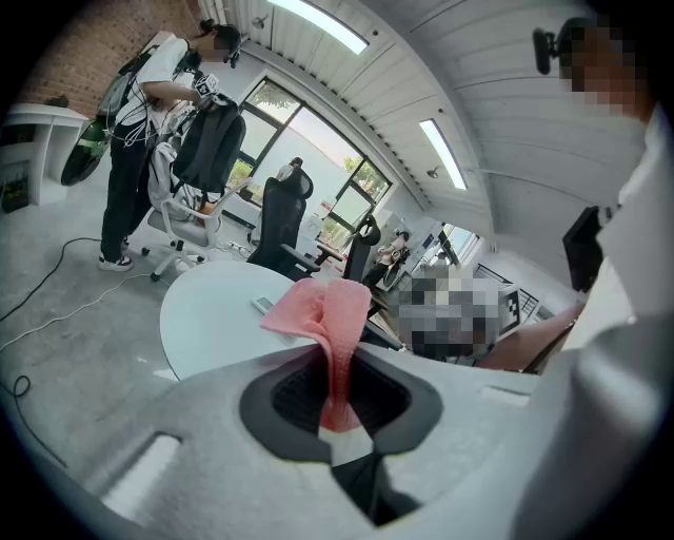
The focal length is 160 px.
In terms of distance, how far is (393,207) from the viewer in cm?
349.6

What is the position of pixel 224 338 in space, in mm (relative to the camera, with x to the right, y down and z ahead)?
(-205, 133, 245)

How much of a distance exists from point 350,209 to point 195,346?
12.117ft

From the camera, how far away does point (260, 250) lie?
3.060ft

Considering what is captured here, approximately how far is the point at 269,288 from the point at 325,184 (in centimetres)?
320.6

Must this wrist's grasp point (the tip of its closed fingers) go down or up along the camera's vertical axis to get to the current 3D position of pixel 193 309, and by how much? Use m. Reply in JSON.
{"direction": "down", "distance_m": 0.030}

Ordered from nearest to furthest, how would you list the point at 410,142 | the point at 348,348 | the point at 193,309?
the point at 348,348 → the point at 193,309 → the point at 410,142

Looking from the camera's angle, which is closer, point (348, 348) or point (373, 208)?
point (348, 348)

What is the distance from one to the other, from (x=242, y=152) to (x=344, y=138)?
2052 millimetres

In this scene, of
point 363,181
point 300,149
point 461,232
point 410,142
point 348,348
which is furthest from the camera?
point 461,232

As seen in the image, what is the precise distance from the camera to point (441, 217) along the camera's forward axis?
11.173 feet

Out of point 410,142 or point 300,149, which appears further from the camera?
point 300,149

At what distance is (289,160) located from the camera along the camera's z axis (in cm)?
270.9

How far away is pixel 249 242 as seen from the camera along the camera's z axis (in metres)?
2.268

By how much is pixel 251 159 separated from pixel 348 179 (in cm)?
202.4

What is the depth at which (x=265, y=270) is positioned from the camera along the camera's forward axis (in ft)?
1.788

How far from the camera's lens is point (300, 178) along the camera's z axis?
1.002 metres

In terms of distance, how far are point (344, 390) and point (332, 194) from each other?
356.2 centimetres

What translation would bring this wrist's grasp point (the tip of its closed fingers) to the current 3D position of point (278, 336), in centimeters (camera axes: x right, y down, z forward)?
(-13.9, 10.8, 22.4)

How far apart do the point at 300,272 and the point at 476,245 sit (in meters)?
5.387

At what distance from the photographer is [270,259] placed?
1.034 m

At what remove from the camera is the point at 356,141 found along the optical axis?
9.074 ft

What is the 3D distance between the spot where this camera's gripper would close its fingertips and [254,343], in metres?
0.261

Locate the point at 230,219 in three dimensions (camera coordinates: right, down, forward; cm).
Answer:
(-197.2, -86.4, 258.7)

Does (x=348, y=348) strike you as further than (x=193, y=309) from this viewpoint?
No

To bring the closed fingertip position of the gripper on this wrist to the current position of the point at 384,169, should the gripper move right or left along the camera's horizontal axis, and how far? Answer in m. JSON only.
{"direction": "right", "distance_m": 1.089}

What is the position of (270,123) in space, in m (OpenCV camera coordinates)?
(-1.244, -2.693, 2.278)
